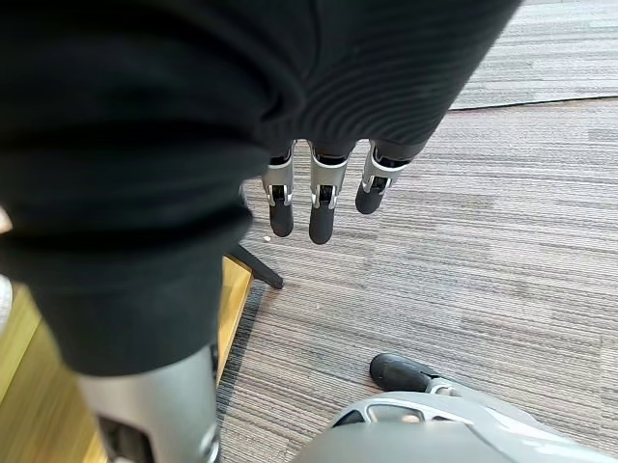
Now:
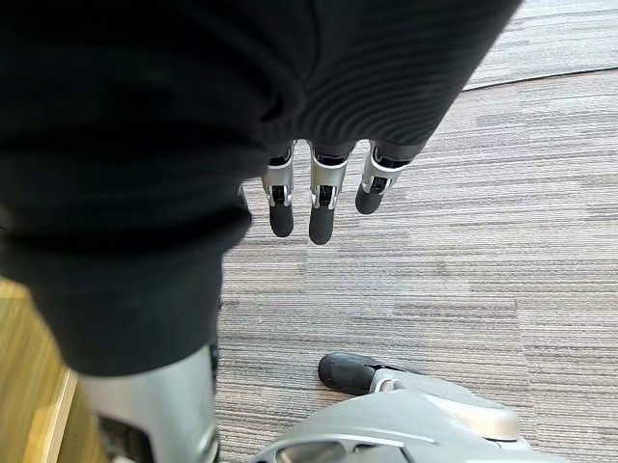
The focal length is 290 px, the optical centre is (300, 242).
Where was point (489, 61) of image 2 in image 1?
[610, 69]
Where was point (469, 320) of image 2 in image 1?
[544, 349]
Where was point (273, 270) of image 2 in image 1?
[337, 260]
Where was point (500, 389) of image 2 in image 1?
[566, 427]
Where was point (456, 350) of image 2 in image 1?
[523, 377]
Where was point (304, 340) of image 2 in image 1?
[359, 334]
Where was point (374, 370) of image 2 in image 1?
[430, 379]
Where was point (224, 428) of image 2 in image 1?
[270, 400]
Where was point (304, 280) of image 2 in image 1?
[367, 275]
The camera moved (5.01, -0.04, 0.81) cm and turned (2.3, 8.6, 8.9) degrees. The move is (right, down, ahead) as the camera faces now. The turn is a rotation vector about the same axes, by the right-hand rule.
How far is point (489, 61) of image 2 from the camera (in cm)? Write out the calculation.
Same point in image 1: (610, 69)
Lens distortion: too large to triangulate
Estimated depth ≈ 67.1 cm
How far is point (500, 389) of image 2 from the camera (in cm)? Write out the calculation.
Same point in image 1: (566, 427)
Lens distortion: too large to triangulate
Estimated depth ≈ 45.5 cm
